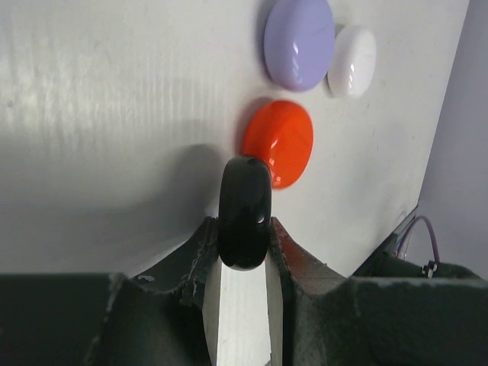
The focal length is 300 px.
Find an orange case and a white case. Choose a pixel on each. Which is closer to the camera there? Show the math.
Orange case: pixel (278, 142), depth ≈ 14.6 cm
White case: pixel (352, 62), depth ≈ 19.3 cm
Depths: 14.6 < 19.3
Closer to the camera: orange case
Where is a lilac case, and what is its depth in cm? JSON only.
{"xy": [299, 43], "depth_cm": 14.1}
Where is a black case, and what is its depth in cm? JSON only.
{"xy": [244, 213], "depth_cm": 11.0}
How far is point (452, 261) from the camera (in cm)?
68.7
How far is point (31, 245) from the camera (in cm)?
9.1
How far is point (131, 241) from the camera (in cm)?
11.8
